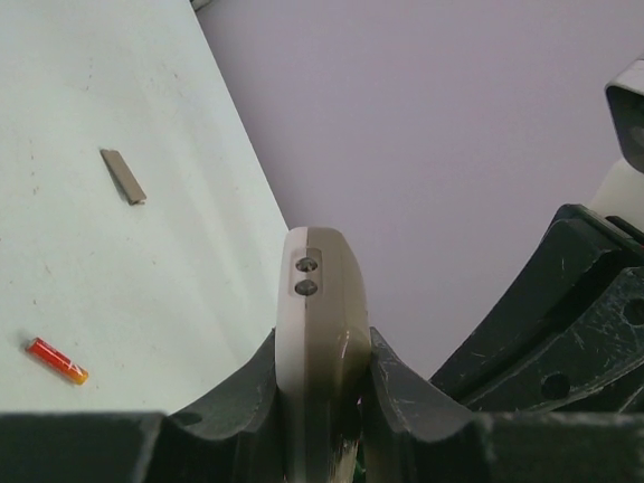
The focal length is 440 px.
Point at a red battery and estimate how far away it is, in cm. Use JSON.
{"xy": [54, 358], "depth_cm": 28.5}
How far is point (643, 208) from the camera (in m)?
0.151
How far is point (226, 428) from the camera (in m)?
0.069
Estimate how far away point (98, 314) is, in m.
0.340
